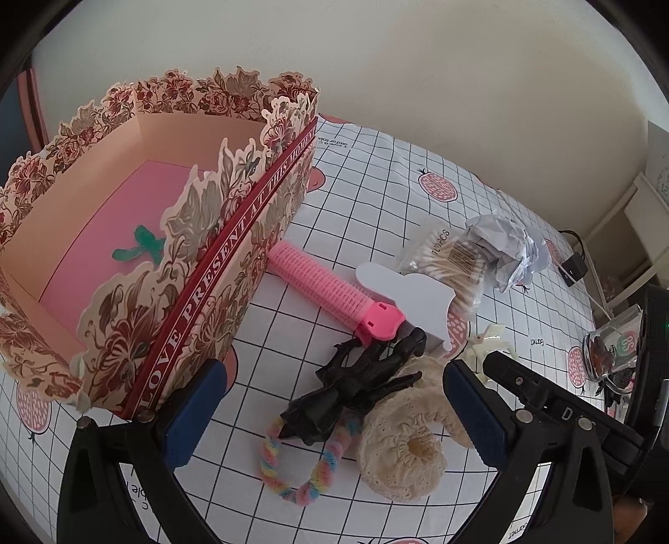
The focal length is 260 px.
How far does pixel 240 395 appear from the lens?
148 mm

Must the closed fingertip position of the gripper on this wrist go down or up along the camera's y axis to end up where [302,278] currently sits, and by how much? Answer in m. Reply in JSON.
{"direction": "up", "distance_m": 0.042}

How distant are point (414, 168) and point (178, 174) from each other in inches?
12.28

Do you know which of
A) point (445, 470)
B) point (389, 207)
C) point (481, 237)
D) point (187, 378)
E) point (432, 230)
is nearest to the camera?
point (187, 378)

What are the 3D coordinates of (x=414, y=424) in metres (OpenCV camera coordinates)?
(0.047, 0.079, 0.129)

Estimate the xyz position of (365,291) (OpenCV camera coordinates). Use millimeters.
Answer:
(23, 2, 186)

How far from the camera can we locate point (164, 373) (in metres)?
0.078

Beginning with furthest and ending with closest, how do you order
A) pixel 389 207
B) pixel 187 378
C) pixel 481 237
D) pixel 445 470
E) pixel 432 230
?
pixel 389 207, pixel 432 230, pixel 481 237, pixel 445 470, pixel 187 378

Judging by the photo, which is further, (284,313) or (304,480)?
(284,313)

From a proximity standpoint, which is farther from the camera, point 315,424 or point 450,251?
point 450,251

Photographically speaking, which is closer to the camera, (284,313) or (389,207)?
(284,313)

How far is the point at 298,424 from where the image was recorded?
0.391 ft

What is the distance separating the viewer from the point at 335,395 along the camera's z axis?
0.131m

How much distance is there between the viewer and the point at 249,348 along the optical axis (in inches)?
6.50

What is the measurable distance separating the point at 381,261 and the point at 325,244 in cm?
5.3

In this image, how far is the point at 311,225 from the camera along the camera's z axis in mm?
231

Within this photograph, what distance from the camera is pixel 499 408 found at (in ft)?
0.217

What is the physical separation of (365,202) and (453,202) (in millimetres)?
136

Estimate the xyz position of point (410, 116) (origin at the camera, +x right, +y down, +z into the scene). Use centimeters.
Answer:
(14.2, -31.4, 38.0)

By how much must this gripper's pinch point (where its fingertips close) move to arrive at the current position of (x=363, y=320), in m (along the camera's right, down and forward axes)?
(0.020, -0.014, 0.035)

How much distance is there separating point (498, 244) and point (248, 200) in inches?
8.03

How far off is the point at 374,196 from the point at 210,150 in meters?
0.186

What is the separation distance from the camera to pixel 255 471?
0.125 metres

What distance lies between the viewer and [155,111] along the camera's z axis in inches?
6.93

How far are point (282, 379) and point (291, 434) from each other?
0.045 meters

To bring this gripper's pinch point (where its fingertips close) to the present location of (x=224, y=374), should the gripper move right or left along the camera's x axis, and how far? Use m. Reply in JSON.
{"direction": "left", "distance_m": 0.048}

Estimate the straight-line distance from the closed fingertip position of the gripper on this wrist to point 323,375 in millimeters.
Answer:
24
